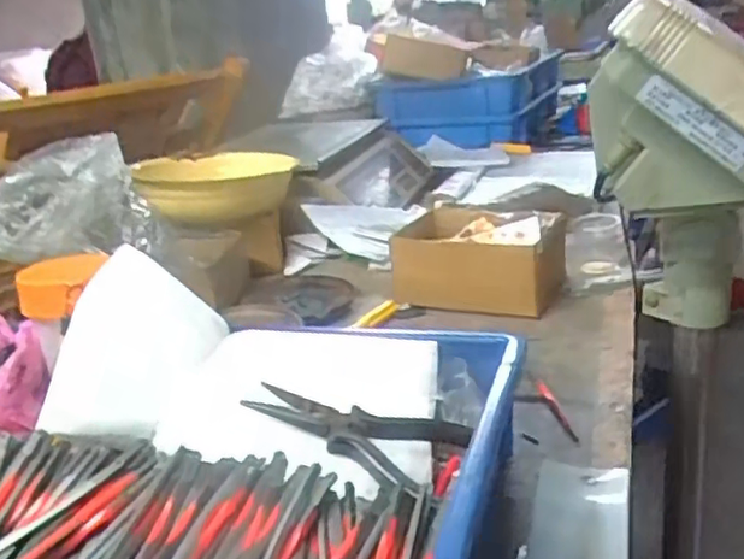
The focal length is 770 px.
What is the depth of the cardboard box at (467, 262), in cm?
77.0
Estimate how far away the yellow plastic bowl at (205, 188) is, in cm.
91.3
